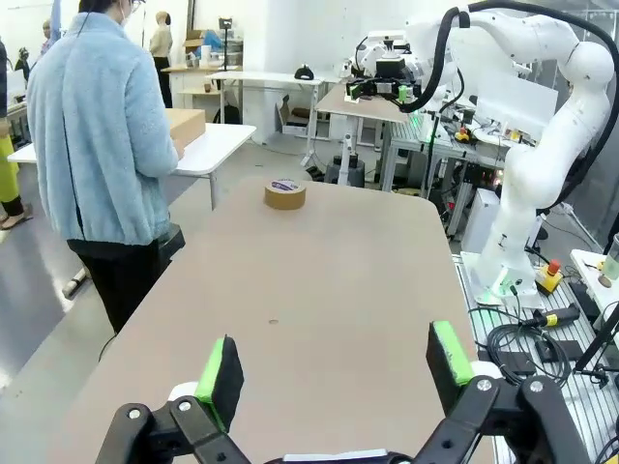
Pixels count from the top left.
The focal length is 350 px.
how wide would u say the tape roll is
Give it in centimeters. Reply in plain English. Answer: Looks like 10.5 centimeters.
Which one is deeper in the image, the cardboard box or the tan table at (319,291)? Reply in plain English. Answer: That's the cardboard box.
